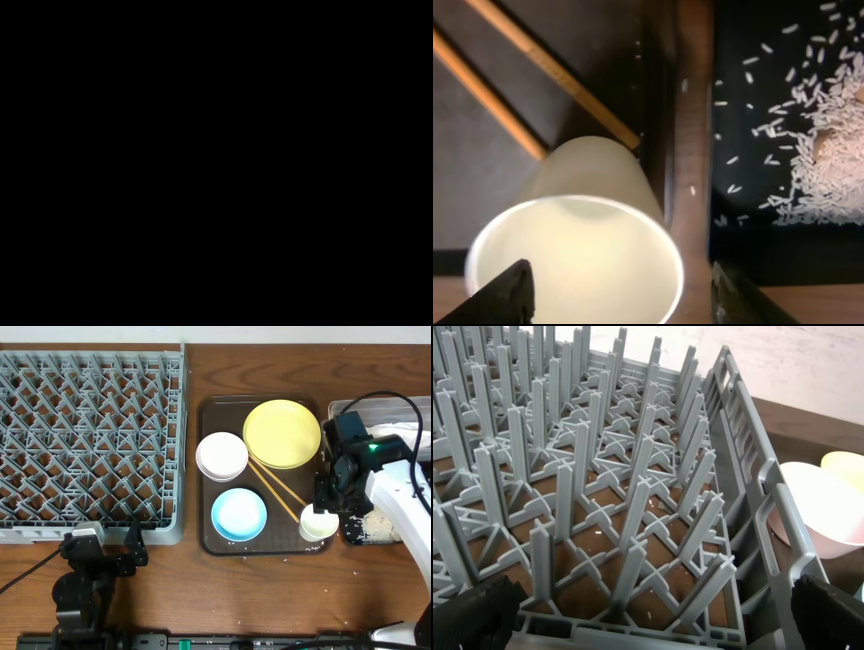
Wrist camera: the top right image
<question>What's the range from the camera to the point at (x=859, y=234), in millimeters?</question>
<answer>210</answer>
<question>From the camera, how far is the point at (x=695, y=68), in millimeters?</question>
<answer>173</answer>
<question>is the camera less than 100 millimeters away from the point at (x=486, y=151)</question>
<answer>No.</answer>
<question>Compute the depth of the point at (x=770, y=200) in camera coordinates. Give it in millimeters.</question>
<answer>206</answer>
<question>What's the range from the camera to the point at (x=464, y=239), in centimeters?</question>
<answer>20.5</answer>
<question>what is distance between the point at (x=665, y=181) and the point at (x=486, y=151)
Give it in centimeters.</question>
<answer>10.4</answer>
